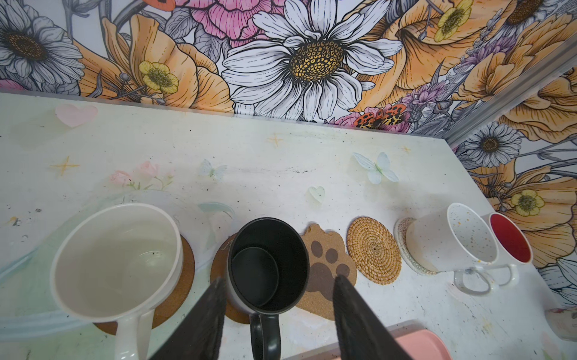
From this vantage point, how far off is the whitish woven round at pixel <403, 246> (centimeters)?

37.6

camera to the spot at <498, 30> distance pls
Measure in centimeters.

40.2

How do the black mug at pixel <268, 264> and the bare golden woven round at pixel <373, 251> compare, which is closer to the camera?

black mug

what's the real distance the speckled white mug at pixel <453, 240> to the bare golden woven round at pixel <373, 251>
Measure in centimeters.

11.3

depth check: the bare tan paw-shaped coaster at pixel <331, 264> vs the spot at <311, 130>, which is farther

spot at <311, 130>

Of the two, the speckled white mug at pixel <453, 240> and the spot at <520, 298>, which is closest to the camera?

speckled white mug at pixel <453, 240>

Need the closer of the spot at <459, 206> and the spot at <42, 226> to the camera.

spot at <42, 226>

